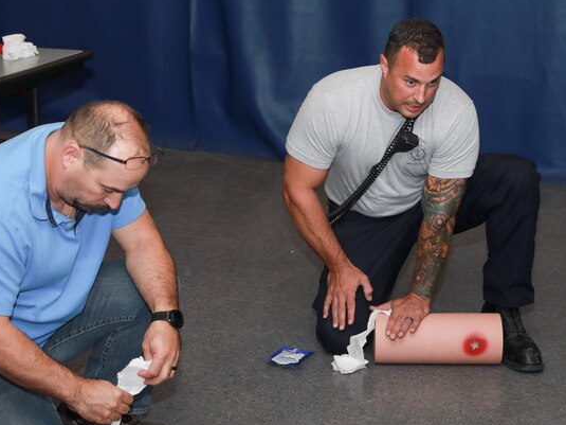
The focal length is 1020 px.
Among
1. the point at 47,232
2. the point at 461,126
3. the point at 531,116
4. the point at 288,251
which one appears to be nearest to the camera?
the point at 47,232

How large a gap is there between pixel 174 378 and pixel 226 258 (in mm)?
886

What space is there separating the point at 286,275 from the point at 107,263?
1064 mm

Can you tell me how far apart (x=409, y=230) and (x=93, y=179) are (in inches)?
51.0

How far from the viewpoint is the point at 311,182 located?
278 cm

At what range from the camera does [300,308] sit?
10.3 feet

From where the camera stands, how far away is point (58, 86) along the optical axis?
4.95m

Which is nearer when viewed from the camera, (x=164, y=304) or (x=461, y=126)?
(x=164, y=304)

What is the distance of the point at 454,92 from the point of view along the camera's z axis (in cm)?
276

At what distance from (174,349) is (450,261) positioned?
62.6 inches

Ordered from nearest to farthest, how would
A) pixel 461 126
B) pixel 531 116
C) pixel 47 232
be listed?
pixel 47 232, pixel 461 126, pixel 531 116

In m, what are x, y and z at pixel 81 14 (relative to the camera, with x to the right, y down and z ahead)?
(-0.95, -0.93, 4.80)

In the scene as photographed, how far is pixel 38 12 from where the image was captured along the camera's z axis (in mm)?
4870

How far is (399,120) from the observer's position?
2.71m

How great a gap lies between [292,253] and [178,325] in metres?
1.39

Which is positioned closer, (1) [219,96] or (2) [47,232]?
(2) [47,232]

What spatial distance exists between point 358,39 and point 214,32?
26.7 inches

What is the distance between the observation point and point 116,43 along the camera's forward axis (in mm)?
4804

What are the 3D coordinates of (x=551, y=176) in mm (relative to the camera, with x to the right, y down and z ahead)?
(1143, -153, 4354)

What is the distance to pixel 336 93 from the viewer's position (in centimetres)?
272

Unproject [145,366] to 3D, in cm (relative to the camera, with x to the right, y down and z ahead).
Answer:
(-28, 31, 208)

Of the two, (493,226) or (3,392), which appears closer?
(3,392)

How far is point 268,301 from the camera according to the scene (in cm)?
318
